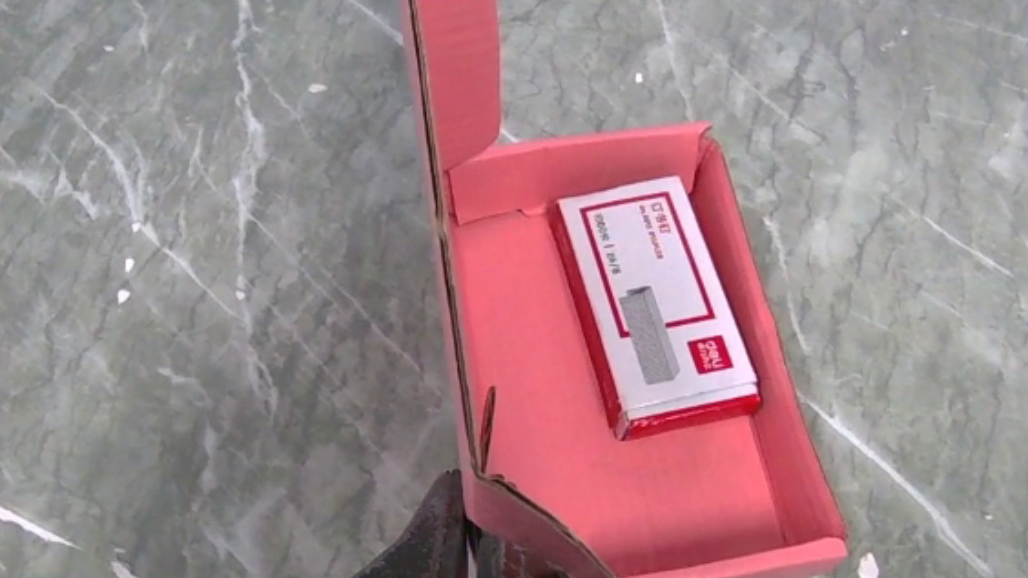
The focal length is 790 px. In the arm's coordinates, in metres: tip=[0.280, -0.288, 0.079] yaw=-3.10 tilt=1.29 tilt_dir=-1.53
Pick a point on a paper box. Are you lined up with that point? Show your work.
Paper box: pixel (691, 511)
Spot straight below the gripper: (495, 563)
Error right in the image ≈ 0.053 m
Error up in the image ≈ 0.014 m
Image right, in the arm's axes = (cos(yaw), sin(yaw)) = (cos(-3.10), sin(-3.10)) = (-0.999, -0.042)
Image up, in the arm's axes = (-sin(yaw), cos(yaw)) = (0.042, -0.999)
Move = error right × image right + error up × image up = 0.053 × (-0.999, -0.042) + 0.014 × (0.042, -0.999) = (-0.052, -0.016) m
Target = tip + move = (0.280, -0.288) + (-0.052, -0.016) = (0.228, -0.304) m
Distance to move = √((-0.052)² + (-0.016)²) = 0.054 m
Lined up (within 0.02 m)? 0.054 ≥ 0.02, so no
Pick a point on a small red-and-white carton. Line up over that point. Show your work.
Small red-and-white carton: pixel (660, 329)
Spot straight below the gripper: (495, 563)
Error right in the image ≈ 0.045 m
Error up in the image ≈ 0.059 m
Image right, in the arm's axes = (cos(yaw), sin(yaw)) = (cos(-3.10), sin(-3.10)) = (-0.999, -0.042)
Image up, in the arm's axes = (-sin(yaw), cos(yaw)) = (0.042, -0.999)
Move = error right × image right + error up × image up = 0.045 × (-0.999, -0.042) + 0.059 × (0.042, -0.999) = (-0.042, -0.061) m
Target = tip + move = (0.280, -0.288) + (-0.042, -0.061) = (0.238, -0.349) m
Distance to move = √((-0.042)² + (-0.061)²) = 0.074 m
Lined up already (within 0.02 m)? 0.074 ≥ 0.02, so no
